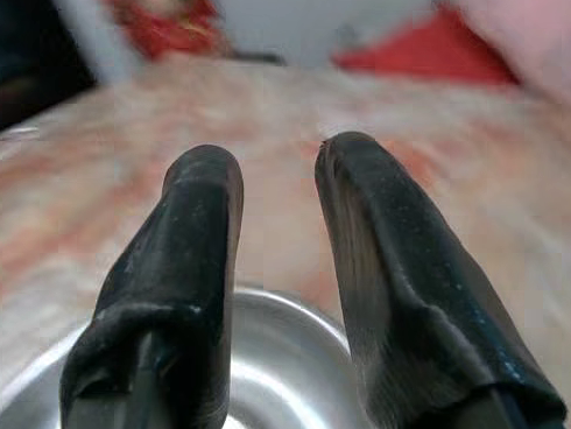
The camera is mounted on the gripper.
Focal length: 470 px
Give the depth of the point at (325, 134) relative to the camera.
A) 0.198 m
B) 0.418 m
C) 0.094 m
B)
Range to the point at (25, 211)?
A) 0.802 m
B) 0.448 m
B)
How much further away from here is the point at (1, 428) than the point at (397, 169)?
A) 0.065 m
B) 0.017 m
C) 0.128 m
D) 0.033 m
C)
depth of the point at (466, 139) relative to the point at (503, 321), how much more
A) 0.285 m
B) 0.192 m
A)
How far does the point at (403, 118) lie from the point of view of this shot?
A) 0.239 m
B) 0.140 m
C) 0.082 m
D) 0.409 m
D)
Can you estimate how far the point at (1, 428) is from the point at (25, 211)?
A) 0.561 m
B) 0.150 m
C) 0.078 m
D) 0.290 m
D)
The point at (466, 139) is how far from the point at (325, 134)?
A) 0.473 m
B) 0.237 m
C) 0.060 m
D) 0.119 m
D)
